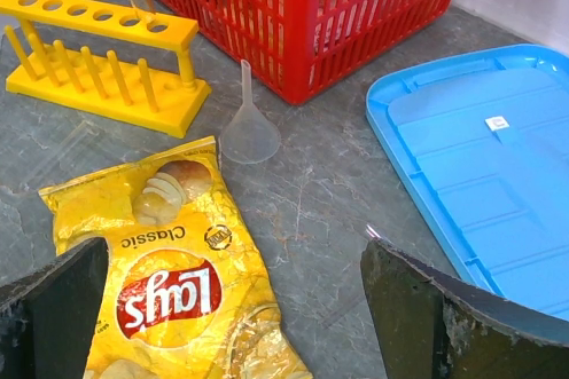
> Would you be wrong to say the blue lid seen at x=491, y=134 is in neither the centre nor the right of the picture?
Yes.
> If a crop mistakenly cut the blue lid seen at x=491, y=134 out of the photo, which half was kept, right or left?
Left.
